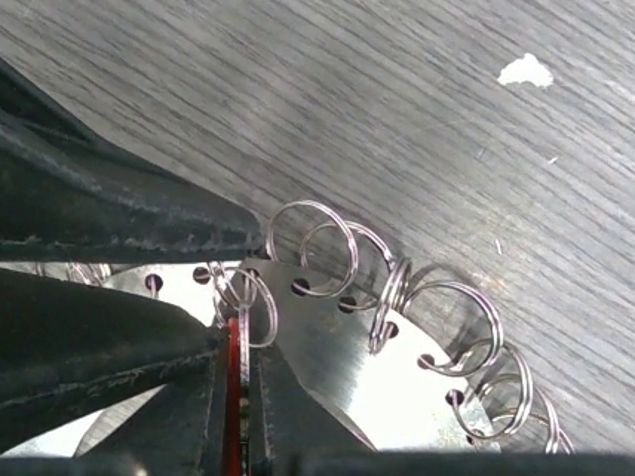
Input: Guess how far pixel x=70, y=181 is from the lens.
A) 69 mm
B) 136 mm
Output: A)
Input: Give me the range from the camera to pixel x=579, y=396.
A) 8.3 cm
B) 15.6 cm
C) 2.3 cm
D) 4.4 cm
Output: B)
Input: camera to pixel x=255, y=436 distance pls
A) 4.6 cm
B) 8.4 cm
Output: B)
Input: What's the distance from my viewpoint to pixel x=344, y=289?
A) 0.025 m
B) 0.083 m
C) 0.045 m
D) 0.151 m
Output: D)
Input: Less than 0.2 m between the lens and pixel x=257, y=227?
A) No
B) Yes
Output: B)
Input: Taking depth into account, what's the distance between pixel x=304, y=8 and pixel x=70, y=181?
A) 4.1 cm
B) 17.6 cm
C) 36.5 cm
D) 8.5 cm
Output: D)
